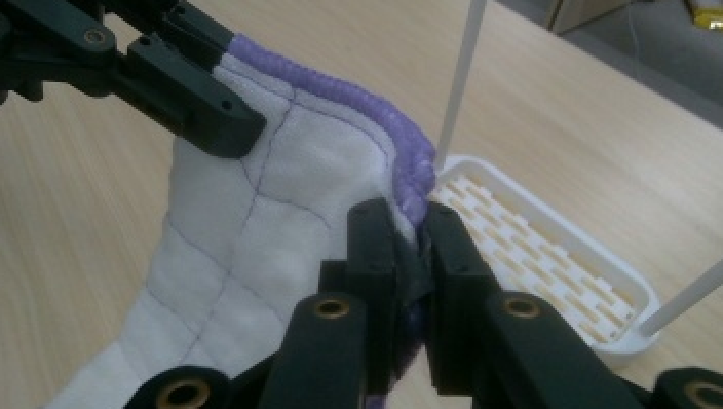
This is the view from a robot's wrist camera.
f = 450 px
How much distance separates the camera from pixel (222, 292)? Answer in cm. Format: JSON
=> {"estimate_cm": 15.3}
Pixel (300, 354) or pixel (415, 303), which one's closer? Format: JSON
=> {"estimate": "pixel (300, 354)"}
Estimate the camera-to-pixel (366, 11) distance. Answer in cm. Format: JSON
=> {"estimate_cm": 48.6}
